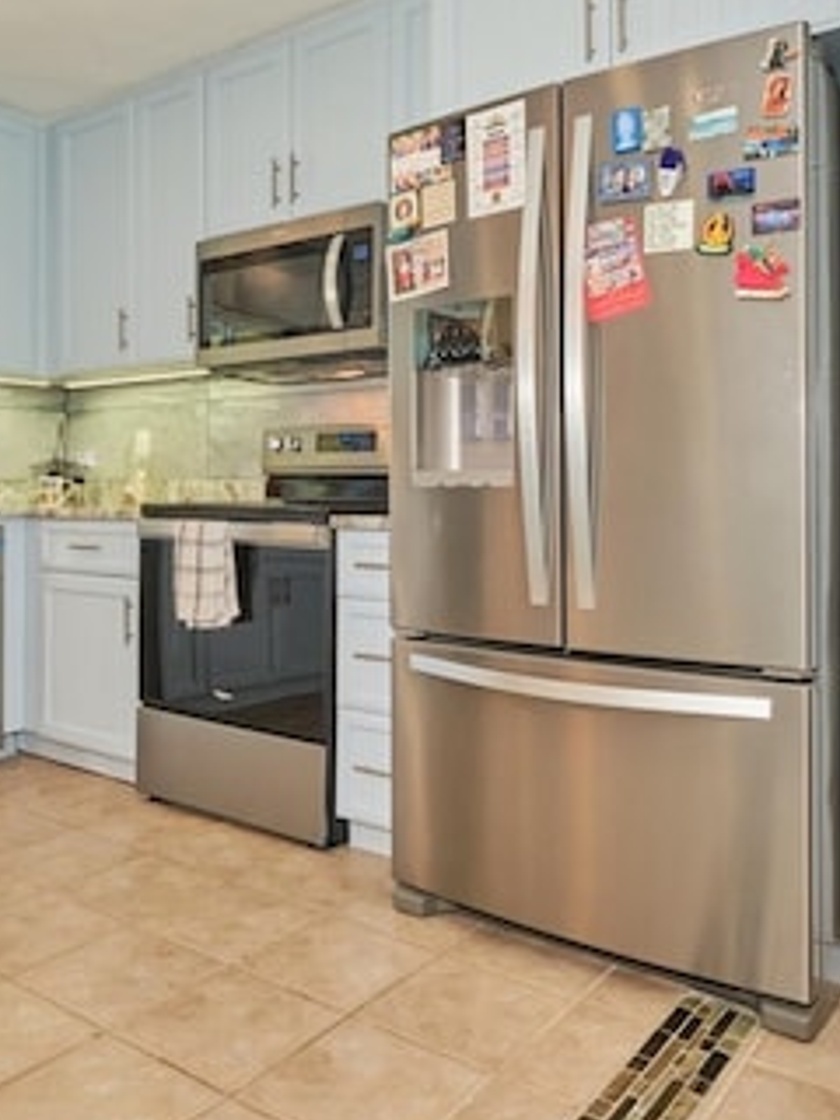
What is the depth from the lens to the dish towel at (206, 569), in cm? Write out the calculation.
Opposite edges: (202, 521), (209, 630)
Real span parallel to the image plane: about 31.7 cm
Apparent span = sqrt((209 - 202)^2 + (630 - 521)^2) = 109 px
Focal length: about 1030 px
Distance = focal length * real span / apparent span = 1030 * 31.7 / 109 = 299.6 cm
